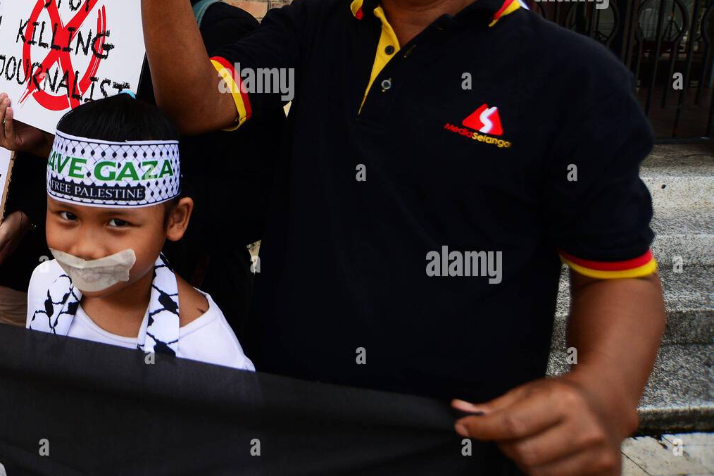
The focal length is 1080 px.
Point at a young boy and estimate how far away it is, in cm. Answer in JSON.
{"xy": [118, 239], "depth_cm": 131.3}
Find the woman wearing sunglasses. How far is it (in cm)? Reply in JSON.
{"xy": [210, 155], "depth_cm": 144.0}
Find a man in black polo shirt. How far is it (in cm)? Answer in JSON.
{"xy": [431, 142], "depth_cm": 115.7}
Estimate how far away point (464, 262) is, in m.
1.151
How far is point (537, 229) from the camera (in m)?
1.148
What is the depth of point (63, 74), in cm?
155.6
